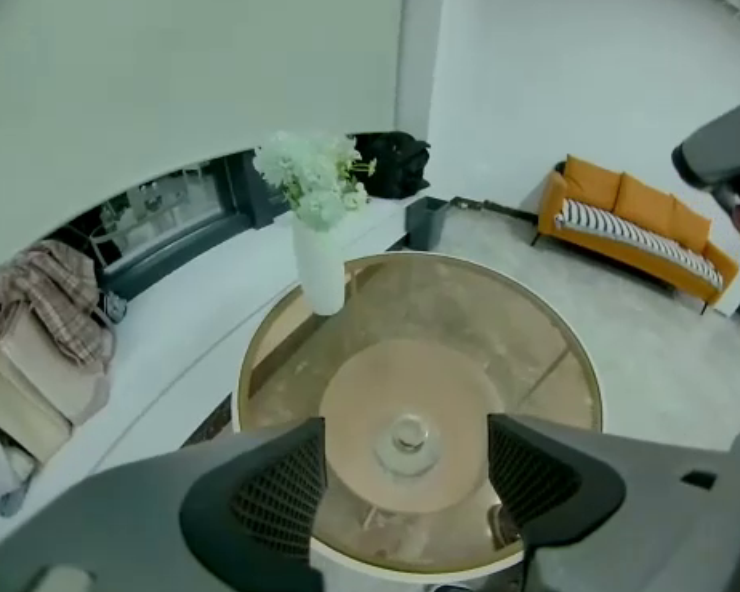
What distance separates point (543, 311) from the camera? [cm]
about 43.8cm
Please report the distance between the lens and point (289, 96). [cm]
about 69.2cm
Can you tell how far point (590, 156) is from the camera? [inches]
about 54.2in
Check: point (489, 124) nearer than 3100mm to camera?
yep
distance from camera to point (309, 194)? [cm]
about 23.8cm
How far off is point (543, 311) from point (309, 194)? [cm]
about 49.6cm
